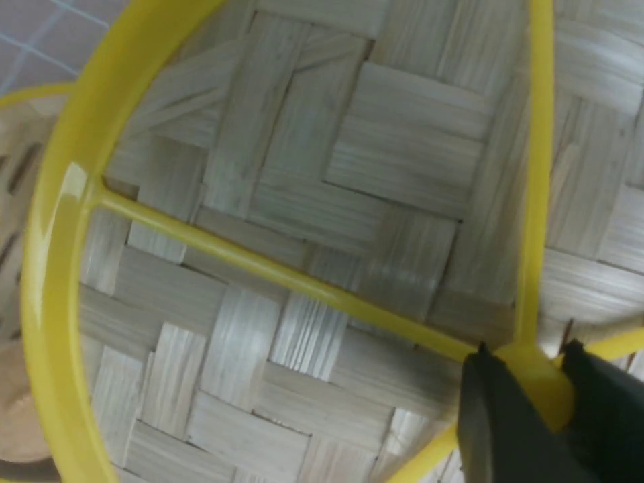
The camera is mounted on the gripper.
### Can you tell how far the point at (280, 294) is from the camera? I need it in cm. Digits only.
13

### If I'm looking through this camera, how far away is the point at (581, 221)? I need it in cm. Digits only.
13

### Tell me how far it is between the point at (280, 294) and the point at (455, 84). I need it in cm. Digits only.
6

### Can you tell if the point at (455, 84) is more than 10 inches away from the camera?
nope

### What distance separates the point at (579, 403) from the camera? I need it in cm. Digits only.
10

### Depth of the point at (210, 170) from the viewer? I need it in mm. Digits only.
132

